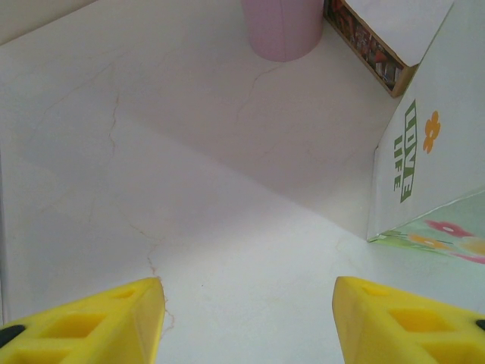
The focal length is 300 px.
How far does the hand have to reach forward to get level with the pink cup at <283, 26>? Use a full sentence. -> The gripper's remaining advance to be level with the pink cup at <283, 26> is 33.1 cm.
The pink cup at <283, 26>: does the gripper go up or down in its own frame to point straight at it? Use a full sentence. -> To aim directly at the pink cup at <283, 26>, the end effector must shift, in its own frame, up.
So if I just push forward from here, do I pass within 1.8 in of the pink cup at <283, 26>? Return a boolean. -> false
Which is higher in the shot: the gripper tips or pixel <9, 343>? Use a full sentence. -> In the shot, the gripper tips appear higher than pixel <9, 343>.
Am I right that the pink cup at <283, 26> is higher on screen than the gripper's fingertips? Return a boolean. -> True.
